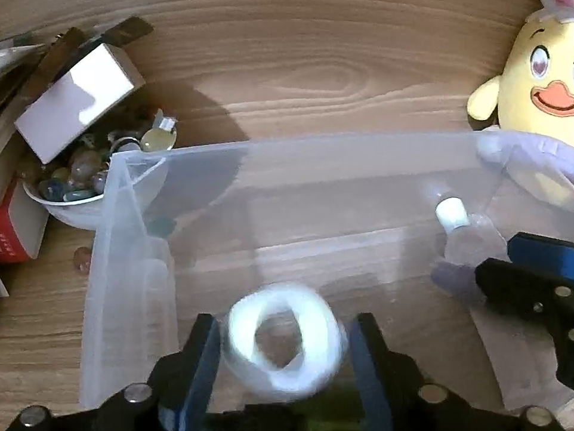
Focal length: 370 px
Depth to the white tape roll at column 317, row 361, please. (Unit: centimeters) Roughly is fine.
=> The camera is 10 centimeters from the white tape roll at column 317, row 361.
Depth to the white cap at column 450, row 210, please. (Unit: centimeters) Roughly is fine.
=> The camera is 23 centimeters from the white cap at column 450, row 210.
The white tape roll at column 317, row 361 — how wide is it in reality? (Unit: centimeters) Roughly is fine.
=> Close to 4 centimeters.
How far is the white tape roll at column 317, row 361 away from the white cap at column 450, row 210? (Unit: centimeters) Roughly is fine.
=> approx 17 centimeters
